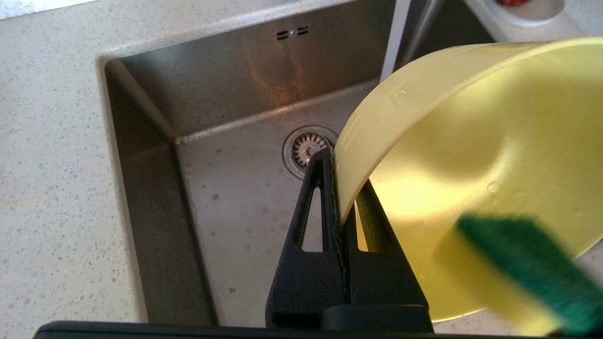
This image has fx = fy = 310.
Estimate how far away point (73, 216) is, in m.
0.29
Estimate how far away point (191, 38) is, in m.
0.39
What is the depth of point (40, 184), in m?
0.30
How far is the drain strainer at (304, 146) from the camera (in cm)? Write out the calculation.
Physical size: about 10.5 cm
Opposite edges: (286, 166), (324, 127)
Apparent size = sqrt((324 - 286)^2 + (166 - 127)^2) = 54 px
Depth = focal length * physical size / apparent size = 310 * 10.5 / 54 = 60.3 cm
